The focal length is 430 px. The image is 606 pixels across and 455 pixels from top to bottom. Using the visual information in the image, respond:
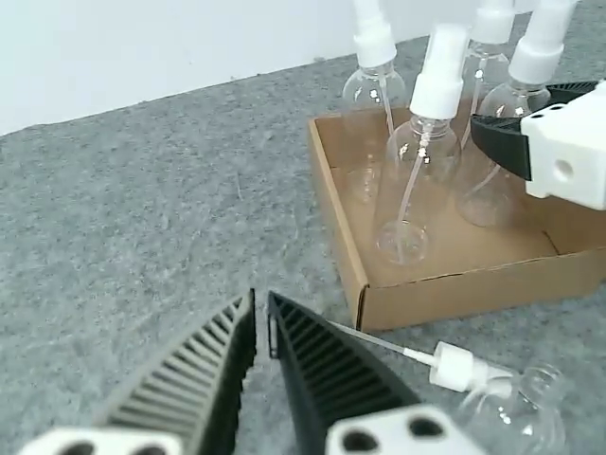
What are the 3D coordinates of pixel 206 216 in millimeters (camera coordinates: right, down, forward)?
(-64, -10, 288)

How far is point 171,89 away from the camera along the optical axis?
1.302 feet

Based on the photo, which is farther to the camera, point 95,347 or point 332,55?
point 332,55

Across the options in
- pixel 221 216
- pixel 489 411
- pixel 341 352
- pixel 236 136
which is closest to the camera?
pixel 341 352

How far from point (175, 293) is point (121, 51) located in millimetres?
231

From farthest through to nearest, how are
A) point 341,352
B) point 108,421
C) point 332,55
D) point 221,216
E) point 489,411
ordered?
point 332,55
point 221,216
point 489,411
point 341,352
point 108,421

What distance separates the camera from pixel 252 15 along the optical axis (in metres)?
0.376

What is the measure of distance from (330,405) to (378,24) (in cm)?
19.6

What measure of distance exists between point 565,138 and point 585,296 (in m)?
0.107

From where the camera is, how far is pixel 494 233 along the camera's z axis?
0.269 meters

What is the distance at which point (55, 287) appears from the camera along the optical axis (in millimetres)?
261

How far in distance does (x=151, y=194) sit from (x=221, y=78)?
0.516 feet

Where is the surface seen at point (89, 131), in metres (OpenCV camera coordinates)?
(-0.177, -0.083, 0.356)

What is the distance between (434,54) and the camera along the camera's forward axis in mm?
177

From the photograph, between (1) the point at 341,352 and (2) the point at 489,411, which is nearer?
(1) the point at 341,352

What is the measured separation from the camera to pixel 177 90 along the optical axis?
1.308ft

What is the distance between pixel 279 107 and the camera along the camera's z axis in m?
0.358

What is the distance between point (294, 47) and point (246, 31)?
0.048m

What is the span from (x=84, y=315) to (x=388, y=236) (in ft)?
0.600

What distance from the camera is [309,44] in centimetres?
41.0

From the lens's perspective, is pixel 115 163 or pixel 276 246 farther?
pixel 115 163

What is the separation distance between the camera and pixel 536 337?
224 millimetres

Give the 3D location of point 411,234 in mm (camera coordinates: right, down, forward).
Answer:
(63, 2, 248)
